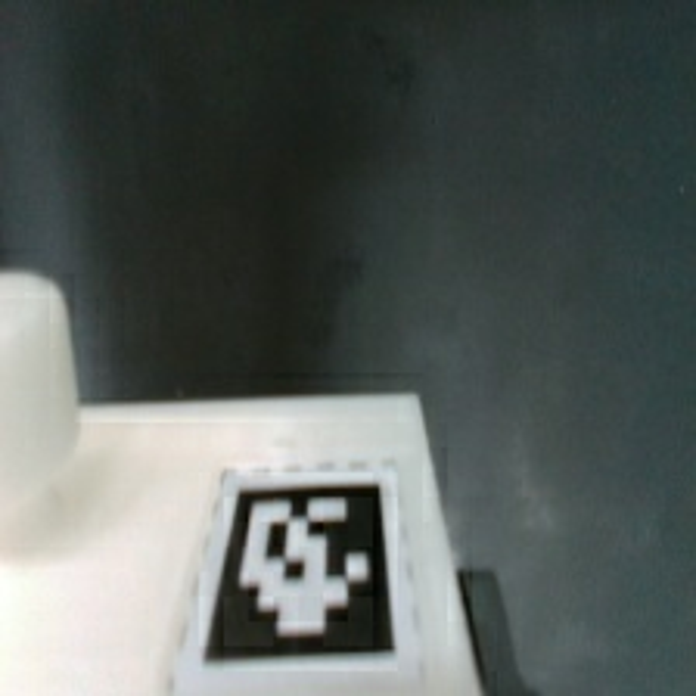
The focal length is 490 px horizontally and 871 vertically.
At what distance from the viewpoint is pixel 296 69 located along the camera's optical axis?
12.2 cm

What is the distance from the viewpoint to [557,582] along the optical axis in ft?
0.50

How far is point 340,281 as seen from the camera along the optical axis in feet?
0.43

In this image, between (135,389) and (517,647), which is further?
(517,647)

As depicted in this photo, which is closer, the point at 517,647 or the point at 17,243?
the point at 17,243

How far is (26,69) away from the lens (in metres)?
0.12

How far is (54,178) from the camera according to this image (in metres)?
0.12

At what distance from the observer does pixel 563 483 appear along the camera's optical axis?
0.15m

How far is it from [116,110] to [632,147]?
132 millimetres

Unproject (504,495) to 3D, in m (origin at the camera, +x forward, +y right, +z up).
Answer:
(0.147, 0.045, -0.026)

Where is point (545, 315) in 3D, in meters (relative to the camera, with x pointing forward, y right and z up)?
(0.137, 0.053, 0.004)

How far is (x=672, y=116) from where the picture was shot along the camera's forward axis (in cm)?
12.8

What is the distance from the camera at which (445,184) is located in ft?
0.42

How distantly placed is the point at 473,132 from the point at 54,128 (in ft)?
0.35

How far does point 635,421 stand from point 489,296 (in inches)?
1.97

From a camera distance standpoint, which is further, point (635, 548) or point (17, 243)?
point (635, 548)

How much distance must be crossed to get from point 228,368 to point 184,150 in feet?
0.11

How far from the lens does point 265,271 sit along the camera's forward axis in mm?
131

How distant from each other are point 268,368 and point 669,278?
0.367ft

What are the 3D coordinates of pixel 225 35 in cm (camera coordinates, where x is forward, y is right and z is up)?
(12.0, -3.1, 4.2)

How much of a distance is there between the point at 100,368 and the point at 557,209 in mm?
126
